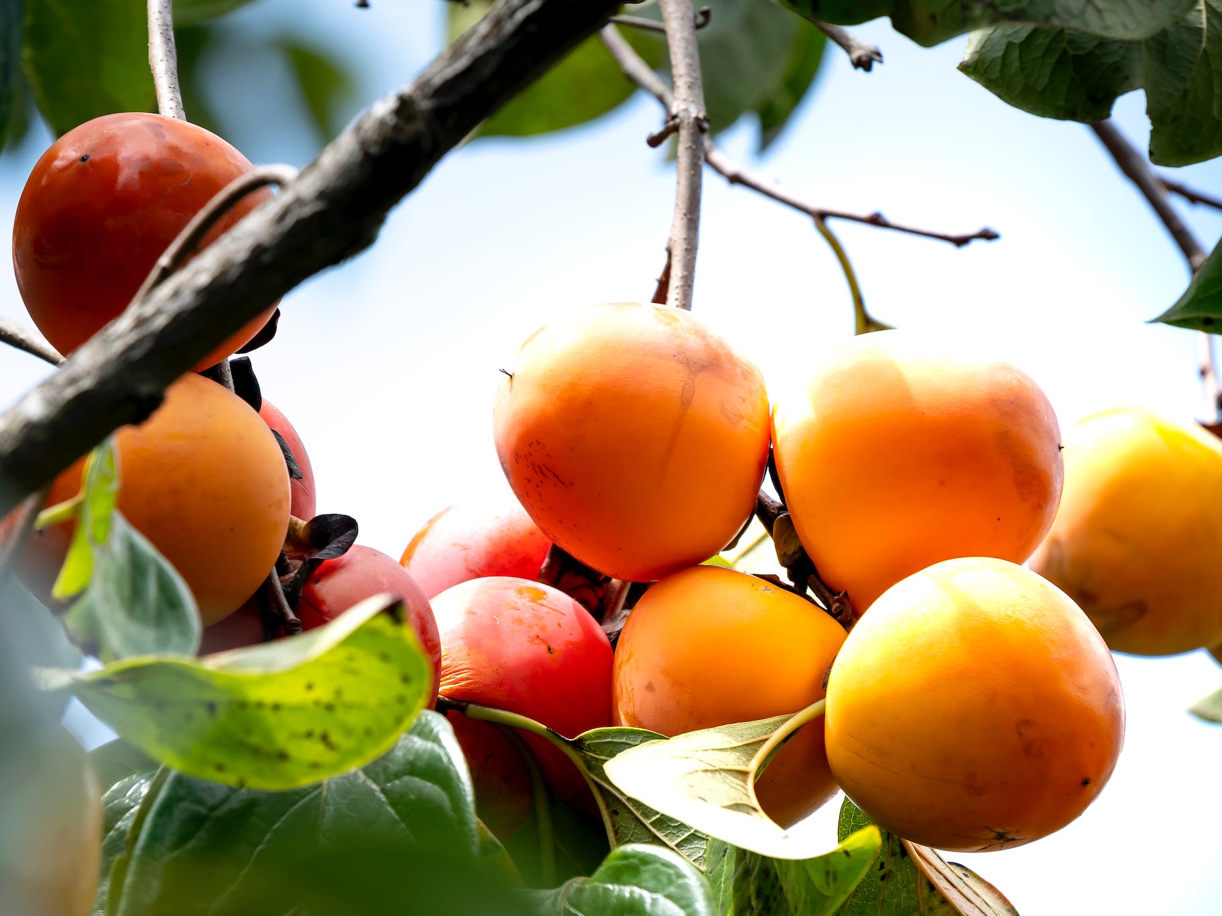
**Question:** Tell me the distance from the viewpoint to the green leaf at [271, 701]. [centimetres] Digits only.
**Answer:** 43

**Question:** Need depth of the spot at pixel [255, 511] from the camera. [centimetres] Digits only.
**Answer:** 54

**Question:** How far away from the viewer does the spot at pixel [915, 793] sit? [centimetres] Digits only.
**Answer:** 56

**Question:** What's the depth to the spot at pixel [731, 592]? [centimetres] Digits only.
**Answer:** 62

